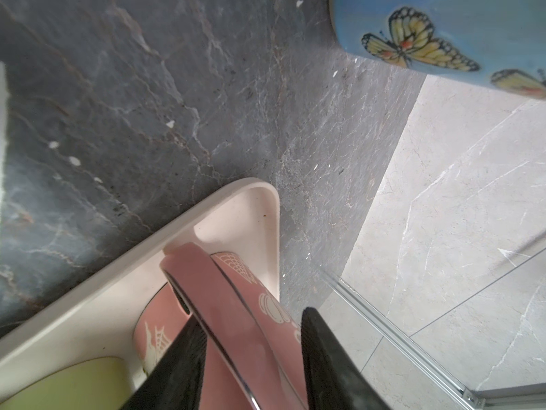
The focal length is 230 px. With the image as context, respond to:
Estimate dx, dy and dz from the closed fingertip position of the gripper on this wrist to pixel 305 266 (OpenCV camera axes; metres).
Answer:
(0.054, 0.038, 0.253)

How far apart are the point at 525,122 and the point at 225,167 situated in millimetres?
383

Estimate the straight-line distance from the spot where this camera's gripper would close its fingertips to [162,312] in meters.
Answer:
0.061

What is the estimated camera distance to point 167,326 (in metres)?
0.122

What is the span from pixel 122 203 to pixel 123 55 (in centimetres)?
5.1

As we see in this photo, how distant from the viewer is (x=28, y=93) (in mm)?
54

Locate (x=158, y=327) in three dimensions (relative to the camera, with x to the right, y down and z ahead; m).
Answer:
(-0.063, 0.063, 0.123)

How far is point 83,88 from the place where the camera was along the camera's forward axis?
0.205ft

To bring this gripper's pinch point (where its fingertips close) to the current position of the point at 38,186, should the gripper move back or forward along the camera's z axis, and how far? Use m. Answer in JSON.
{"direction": "back", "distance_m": 0.031}

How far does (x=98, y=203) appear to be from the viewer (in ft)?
0.269

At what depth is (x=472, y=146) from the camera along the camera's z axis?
13.68 inches

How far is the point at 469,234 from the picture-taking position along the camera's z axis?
0.424 meters

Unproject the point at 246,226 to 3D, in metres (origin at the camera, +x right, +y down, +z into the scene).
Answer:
(-0.019, 0.014, 0.164)

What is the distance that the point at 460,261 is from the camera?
464 mm

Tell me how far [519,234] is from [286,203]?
0.396m

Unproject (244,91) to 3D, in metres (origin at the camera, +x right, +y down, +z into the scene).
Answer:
(-0.014, -0.051, 0.106)

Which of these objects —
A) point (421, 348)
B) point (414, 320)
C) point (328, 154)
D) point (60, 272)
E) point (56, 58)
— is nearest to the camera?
point (56, 58)

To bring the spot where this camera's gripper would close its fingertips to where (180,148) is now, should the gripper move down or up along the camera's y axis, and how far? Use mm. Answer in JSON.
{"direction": "up", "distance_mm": 70}

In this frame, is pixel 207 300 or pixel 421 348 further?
pixel 421 348

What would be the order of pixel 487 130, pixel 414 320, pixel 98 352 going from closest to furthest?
pixel 98 352 → pixel 487 130 → pixel 414 320

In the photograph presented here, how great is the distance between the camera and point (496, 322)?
48.4 cm

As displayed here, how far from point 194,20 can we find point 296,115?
0.081 metres

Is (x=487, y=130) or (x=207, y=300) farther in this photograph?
(x=487, y=130)

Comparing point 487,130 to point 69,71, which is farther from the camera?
point 487,130

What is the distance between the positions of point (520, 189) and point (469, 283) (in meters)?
0.213

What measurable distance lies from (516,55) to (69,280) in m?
0.185

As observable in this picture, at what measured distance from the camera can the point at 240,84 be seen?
0.102m
